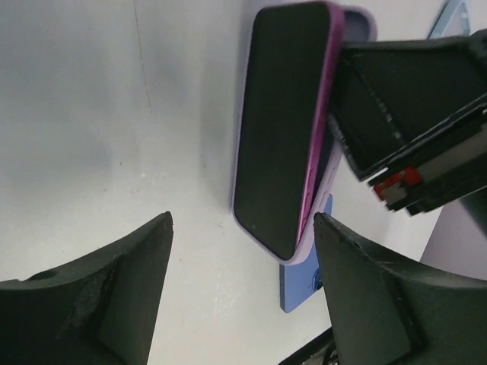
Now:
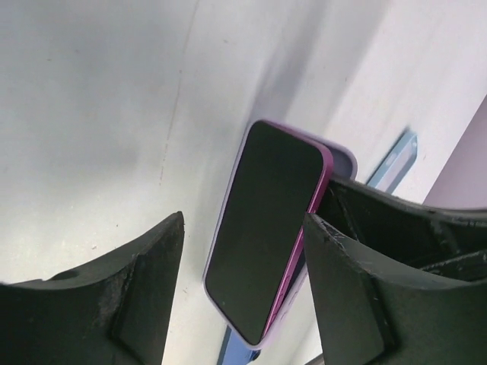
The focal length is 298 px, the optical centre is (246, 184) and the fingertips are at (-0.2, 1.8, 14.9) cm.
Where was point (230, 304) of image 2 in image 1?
[260, 226]
